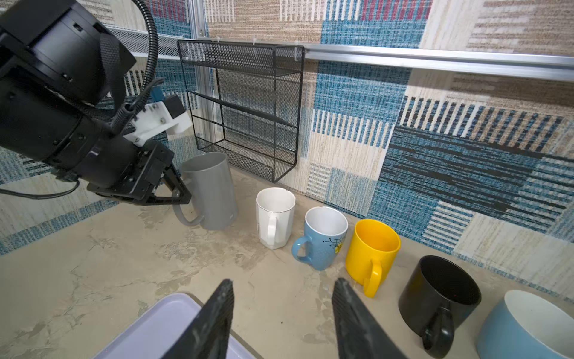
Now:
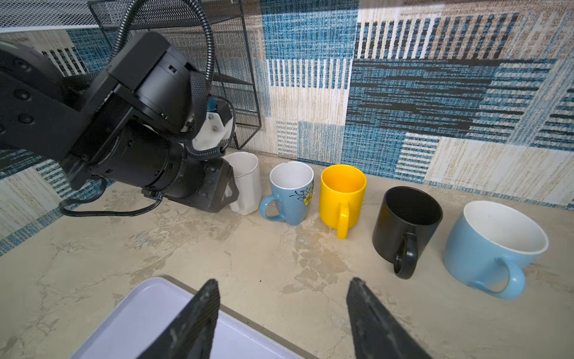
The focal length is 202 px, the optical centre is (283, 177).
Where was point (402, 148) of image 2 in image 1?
[433, 215]
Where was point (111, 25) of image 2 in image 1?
[188, 58]
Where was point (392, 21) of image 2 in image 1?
[437, 101]
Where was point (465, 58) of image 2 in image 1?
[506, 145]
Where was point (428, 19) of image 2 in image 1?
[472, 105]
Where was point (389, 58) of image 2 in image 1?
[431, 131]
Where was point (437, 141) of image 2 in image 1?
[471, 216]
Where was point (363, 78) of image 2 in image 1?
[403, 143]
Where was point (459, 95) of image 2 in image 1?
[498, 177]
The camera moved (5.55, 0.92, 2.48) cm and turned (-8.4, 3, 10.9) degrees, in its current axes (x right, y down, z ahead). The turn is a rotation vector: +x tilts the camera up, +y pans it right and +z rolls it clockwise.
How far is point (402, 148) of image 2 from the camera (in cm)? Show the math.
In image 1: (433, 215)
Lens distortion: small
With the camera's turn undone = (433, 215) rotated by (8.4, -3, -10.9) degrees = (418, 158)
Shift in x = 418 - 402 = 16 px
Pixels from centre = 418 - 283 = 135 px
Depth = (focal length × move right - pixels from centre × move ahead) / shift = (202 × 5.55 - 135 × 2.48) / 16 = (1121.1 - 334.8) / 16 = 786.3 / 16 = 49.1 cm
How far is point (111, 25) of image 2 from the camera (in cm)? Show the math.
In image 1: (188, 58)
Lens distortion: small, but non-square pixels can throw off triangulation
Depth ≈ 45.8 cm
